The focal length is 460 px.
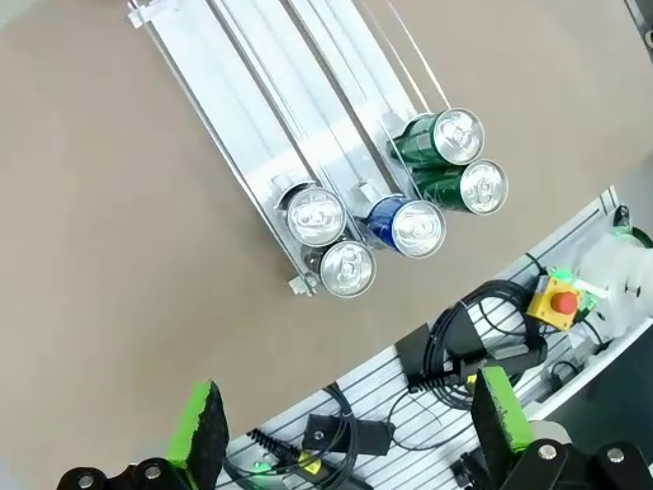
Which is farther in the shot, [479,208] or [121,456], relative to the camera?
[121,456]

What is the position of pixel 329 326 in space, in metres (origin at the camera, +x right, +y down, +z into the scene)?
(0.003, 0.098, 0.545)

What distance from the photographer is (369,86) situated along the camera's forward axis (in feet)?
1.674

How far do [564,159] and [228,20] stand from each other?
47.9cm

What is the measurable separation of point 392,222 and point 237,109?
8.66 inches

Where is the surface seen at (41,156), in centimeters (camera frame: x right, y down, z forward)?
(-32.7, -10.4, 45.1)

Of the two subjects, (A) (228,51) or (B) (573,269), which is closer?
(A) (228,51)

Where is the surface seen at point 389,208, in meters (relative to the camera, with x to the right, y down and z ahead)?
(0.058, -0.033, 0.420)

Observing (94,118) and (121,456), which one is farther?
(121,456)

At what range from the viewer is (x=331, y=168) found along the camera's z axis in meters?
0.513

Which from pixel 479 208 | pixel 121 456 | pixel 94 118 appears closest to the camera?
pixel 479 208

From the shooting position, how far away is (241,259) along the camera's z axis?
1.687ft

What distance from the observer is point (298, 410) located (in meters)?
0.707

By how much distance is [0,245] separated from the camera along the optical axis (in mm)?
453

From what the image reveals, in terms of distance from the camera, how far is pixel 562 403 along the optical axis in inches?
29.14

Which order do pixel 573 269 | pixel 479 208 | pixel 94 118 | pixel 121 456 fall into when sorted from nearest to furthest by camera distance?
pixel 479 208, pixel 94 118, pixel 121 456, pixel 573 269

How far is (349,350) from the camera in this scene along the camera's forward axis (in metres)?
0.555

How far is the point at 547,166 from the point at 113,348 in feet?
1.999

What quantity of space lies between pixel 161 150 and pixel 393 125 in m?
0.266

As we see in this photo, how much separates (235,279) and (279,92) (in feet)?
0.714

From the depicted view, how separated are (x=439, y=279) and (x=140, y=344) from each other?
37.5 cm

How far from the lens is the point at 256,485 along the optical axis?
69.2cm

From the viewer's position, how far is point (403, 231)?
39.6 centimetres
